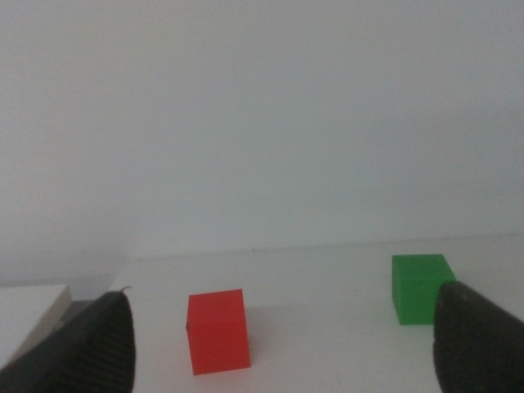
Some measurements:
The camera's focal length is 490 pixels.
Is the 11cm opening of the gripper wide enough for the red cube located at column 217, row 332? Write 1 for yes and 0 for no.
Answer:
1
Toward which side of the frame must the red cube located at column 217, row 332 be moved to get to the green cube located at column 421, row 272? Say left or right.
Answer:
Right.
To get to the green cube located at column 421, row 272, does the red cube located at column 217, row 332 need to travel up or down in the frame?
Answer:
Up.
